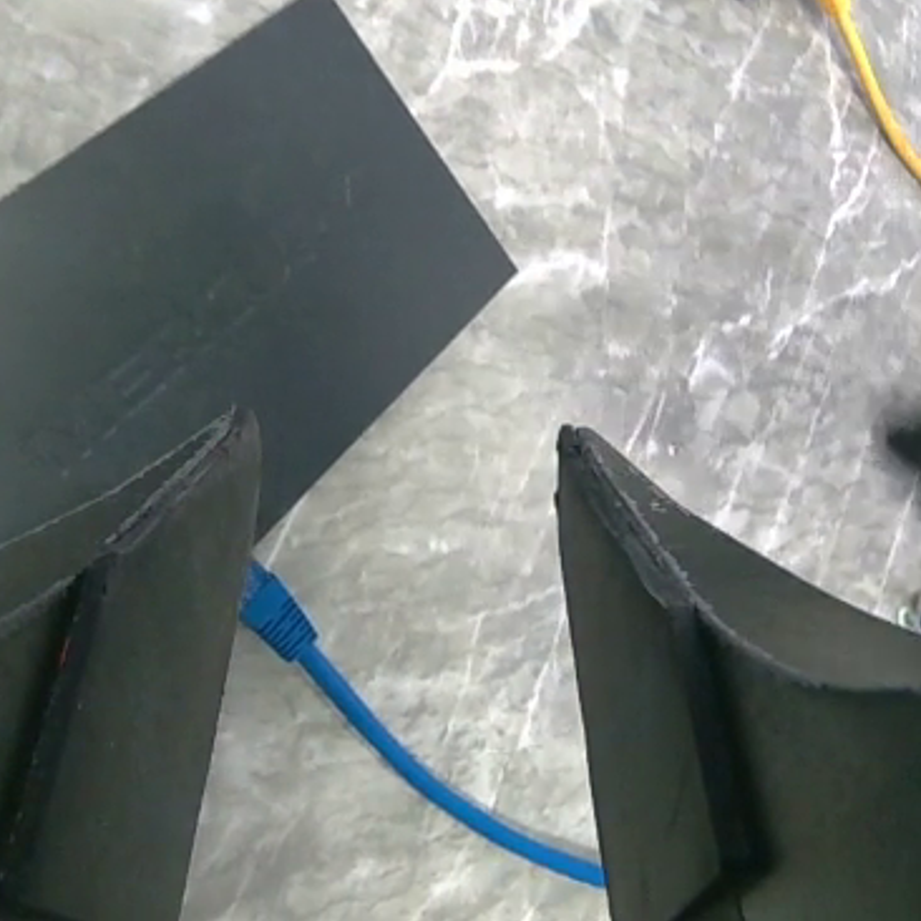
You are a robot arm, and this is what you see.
Input: Nudging the switch located at x=147, y=308 so it sits further from the image's vertical centre line means moving it which way, left or right?
Output: left
Input: Suppose the switch located at x=147, y=308 gets flicked horizontally so it crosses the whole picture before leaving. Does it go left or right?
Output: right
